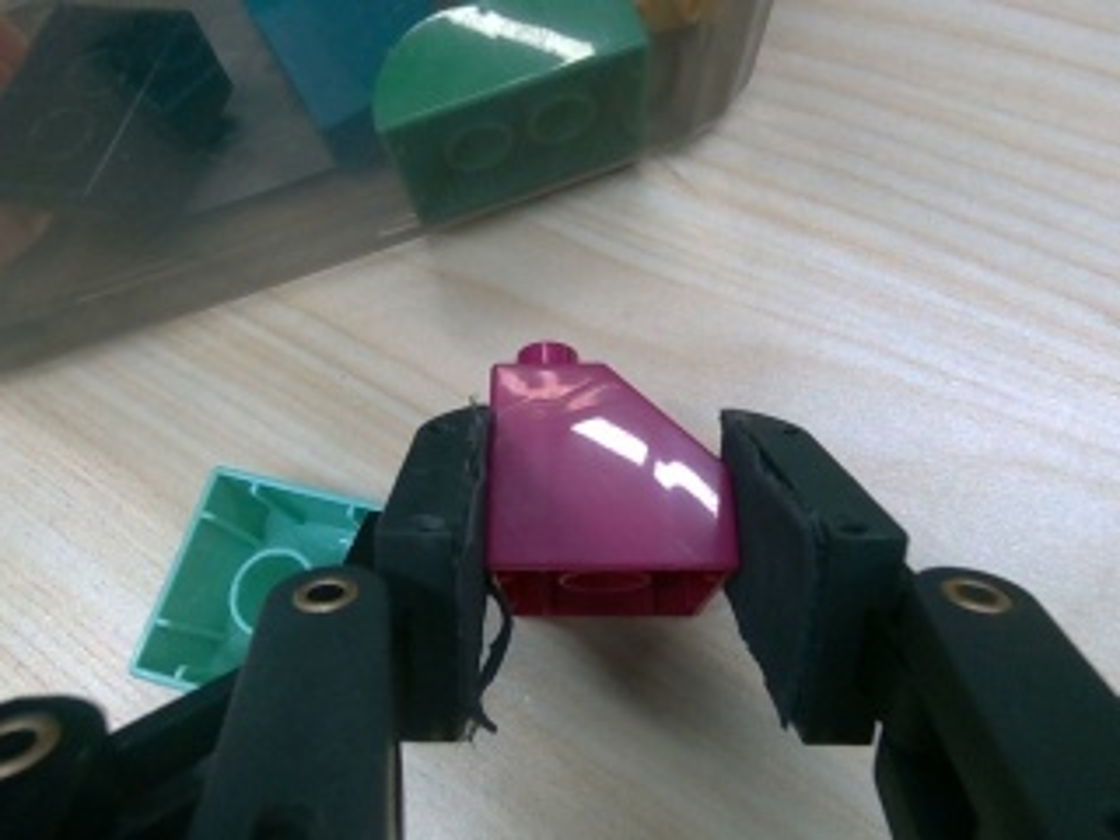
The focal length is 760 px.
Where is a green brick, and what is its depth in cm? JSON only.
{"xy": [509, 103], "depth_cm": 13.0}
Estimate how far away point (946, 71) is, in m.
0.161
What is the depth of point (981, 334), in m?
0.136
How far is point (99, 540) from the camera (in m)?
0.140
